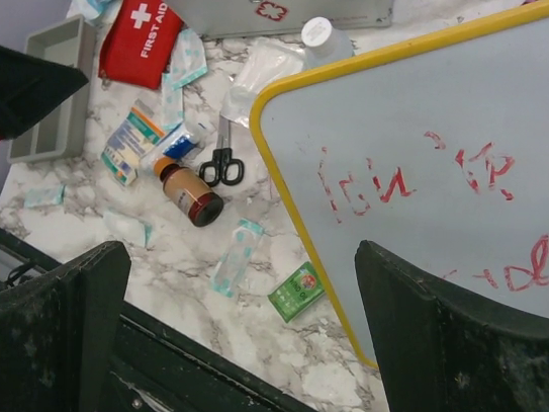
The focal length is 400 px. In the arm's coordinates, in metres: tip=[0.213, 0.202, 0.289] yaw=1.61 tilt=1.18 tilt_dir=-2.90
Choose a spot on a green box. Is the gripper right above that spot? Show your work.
Green box: at (302, 290)
Spot straight below the gripper: (341, 275)
Offset right in the picture ≈ -0.069 m
Offset up in the picture ≈ -0.004 m
Picture right, in the arm's axes = (cos(yaw), sin(yaw)) = (cos(1.61), sin(1.61)) = (-0.039, 0.999)
Picture up, in the arm's axes = (-sin(yaw), cos(yaw)) = (-0.999, -0.039)
Move = offset right × picture right + offset up × picture up = -0.069 × (-0.039, 0.999) + (-0.004) × (-0.999, -0.039) = (0.007, -0.069) m
New position = tip + move = (0.213, 0.202) + (0.007, -0.069) = (0.220, 0.133) m
Length of the move = √(0.007² + (-0.069)²) = 0.069 m
Lined up (within 0.02 m)? 0.069 ≥ 0.02, so no
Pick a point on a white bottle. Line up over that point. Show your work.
White bottle: at (329, 45)
Spot straight below the gripper: (341, 275)
Offset right in the picture ≈ -0.004 m
Offset up in the picture ≈ 0.205 m
Picture right, in the arm's axes = (cos(yaw), sin(yaw)) = (cos(1.61), sin(1.61)) = (-0.039, 0.999)
Picture up, in the arm's axes = (-sin(yaw), cos(yaw)) = (-0.999, -0.039)
Move = offset right × picture right + offset up × picture up = -0.004 × (-0.039, 0.999) + 0.205 × (-0.999, -0.039) = (-0.205, -0.012) m
New position = tip + move = (0.213, 0.202) + (-0.205, -0.012) = (0.008, 0.190) m
Length of the move = √((-0.205)² + (-0.012)²) = 0.205 m
Lined up before moving (within 0.02 m)? 0.205 ≥ 0.02, so no
